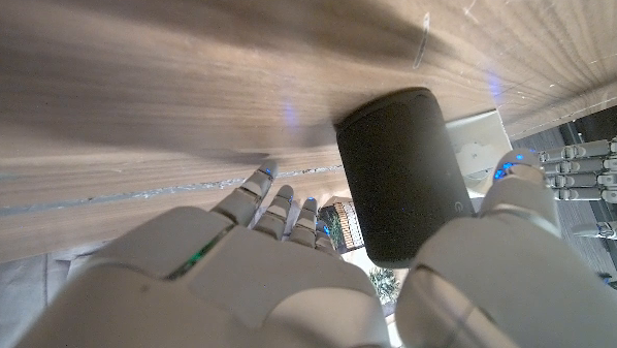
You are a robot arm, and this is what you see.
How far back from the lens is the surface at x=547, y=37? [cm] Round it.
14 centimetres

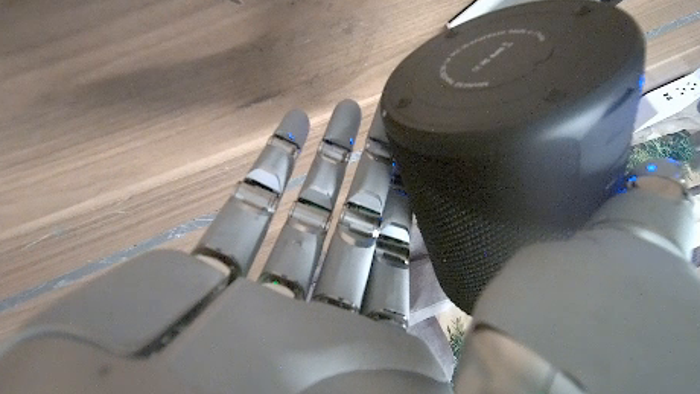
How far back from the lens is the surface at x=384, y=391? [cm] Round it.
6 centimetres

